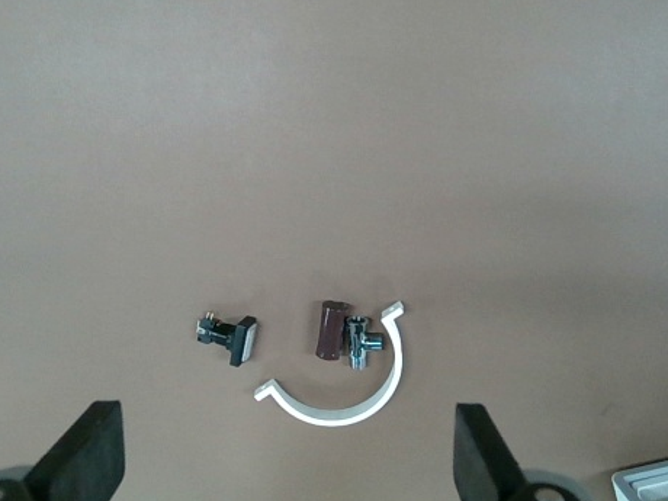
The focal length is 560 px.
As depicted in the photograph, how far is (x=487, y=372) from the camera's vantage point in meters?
0.654

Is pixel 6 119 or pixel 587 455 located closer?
pixel 6 119

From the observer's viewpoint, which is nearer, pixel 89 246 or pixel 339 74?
pixel 339 74

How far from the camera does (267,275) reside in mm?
639

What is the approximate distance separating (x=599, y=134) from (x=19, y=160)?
63.5cm

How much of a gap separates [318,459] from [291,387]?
9.8 cm

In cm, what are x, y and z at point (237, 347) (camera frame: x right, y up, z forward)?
(-10.7, -10.7, 62.9)

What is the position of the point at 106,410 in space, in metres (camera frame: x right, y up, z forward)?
(-0.058, -0.041, 0.144)

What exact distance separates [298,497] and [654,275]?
1.597ft

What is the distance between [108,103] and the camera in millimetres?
603

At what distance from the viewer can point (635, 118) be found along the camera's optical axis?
0.585 meters

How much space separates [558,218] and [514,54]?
0.181 metres

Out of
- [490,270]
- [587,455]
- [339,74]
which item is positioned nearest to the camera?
[339,74]

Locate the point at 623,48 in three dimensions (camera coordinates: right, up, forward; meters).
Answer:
(0.298, 0.208, 0.570)

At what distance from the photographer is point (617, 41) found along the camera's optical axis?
56.9 centimetres

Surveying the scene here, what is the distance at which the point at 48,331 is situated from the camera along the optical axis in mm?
665

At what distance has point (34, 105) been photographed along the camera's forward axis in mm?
606

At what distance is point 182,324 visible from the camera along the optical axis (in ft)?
2.153

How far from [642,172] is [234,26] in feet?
1.507

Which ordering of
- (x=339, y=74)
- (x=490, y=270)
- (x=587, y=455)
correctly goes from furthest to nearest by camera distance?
1. (x=587, y=455)
2. (x=490, y=270)
3. (x=339, y=74)

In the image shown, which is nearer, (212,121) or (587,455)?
(212,121)

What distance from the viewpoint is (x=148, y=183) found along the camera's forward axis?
62.1 cm

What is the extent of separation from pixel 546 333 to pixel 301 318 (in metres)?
0.277
